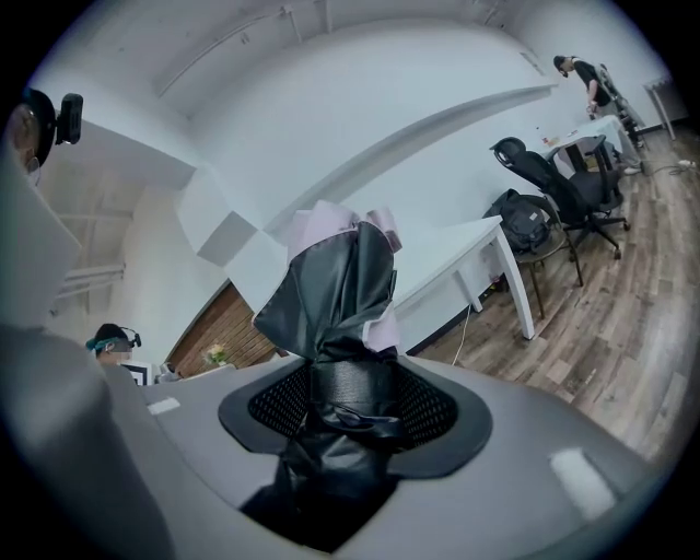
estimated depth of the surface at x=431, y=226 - 108.3 cm
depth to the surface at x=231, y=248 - 94.9 cm
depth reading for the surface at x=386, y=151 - 101.4 cm
